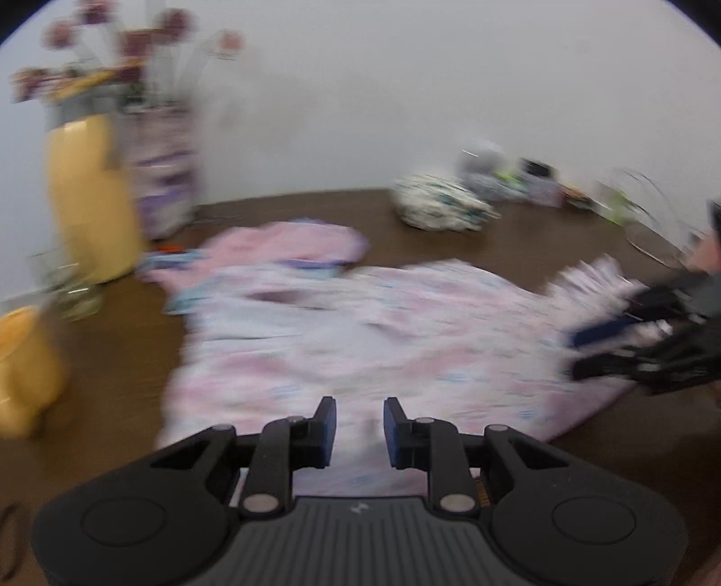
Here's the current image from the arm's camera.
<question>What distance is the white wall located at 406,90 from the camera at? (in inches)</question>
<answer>Approximately 22.9 in</answer>
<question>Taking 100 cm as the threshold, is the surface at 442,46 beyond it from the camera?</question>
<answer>No</answer>
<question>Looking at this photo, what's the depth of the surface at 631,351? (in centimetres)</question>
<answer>Approximately 16.6 cm</answer>
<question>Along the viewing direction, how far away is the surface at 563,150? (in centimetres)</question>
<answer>Approximately 67.5 cm</answer>
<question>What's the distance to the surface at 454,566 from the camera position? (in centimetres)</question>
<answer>Approximately 4.2 cm</answer>
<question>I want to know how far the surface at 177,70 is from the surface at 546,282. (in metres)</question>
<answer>Approximately 0.800 m</answer>
